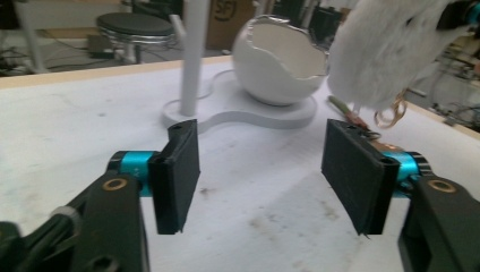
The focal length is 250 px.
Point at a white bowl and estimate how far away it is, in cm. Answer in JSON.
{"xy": [286, 71], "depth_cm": 29.7}
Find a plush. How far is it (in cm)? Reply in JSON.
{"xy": [388, 42], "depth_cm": 21.1}
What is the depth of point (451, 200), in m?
0.062
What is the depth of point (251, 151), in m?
0.280
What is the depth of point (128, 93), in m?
0.328
